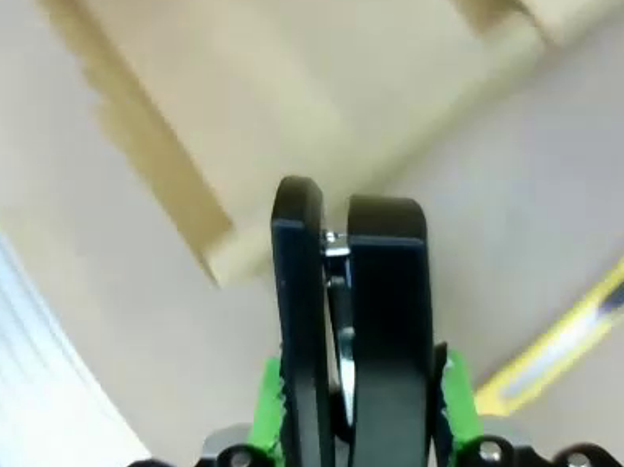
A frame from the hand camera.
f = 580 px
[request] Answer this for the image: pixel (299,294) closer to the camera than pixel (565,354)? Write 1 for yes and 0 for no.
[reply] 1
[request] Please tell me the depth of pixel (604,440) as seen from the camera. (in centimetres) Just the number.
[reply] 31.1
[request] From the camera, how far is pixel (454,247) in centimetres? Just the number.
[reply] 32.1
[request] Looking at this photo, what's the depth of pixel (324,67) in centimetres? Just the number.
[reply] 32.7
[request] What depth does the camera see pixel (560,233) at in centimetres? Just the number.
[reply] 31.0
